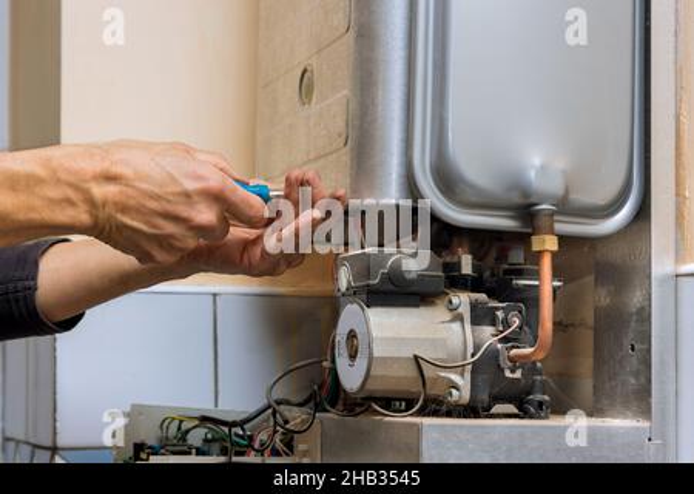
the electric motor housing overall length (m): 0.18
